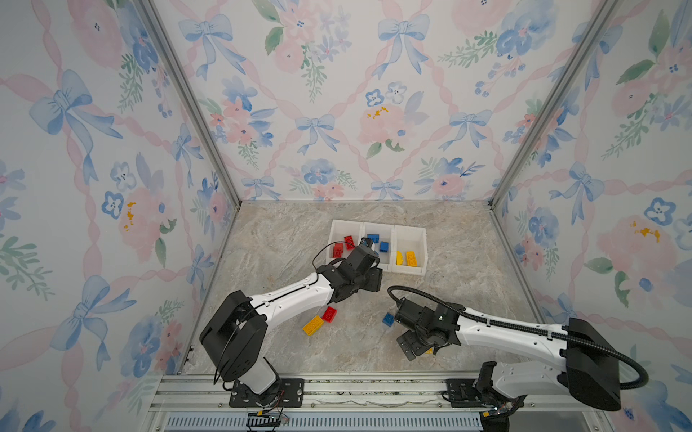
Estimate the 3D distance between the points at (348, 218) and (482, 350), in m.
0.69
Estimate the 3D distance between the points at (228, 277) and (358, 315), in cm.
49.7
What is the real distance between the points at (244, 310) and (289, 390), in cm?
41.1
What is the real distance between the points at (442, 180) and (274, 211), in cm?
75.5
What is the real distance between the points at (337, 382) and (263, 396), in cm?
22.8
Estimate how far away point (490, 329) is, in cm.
51.5
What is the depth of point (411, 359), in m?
0.73
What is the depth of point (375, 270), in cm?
75.9
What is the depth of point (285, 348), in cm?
83.5
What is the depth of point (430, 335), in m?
0.60
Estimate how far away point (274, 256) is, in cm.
104.9
